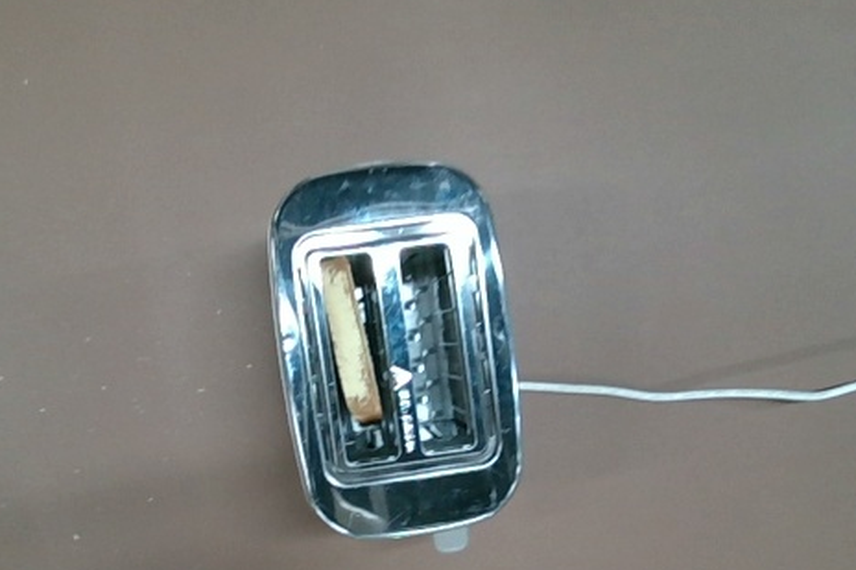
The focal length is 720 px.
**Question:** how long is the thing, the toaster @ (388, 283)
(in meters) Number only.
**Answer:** 0.242

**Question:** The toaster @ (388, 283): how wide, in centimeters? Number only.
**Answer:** 15.3

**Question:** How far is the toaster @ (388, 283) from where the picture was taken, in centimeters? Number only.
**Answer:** 46.7

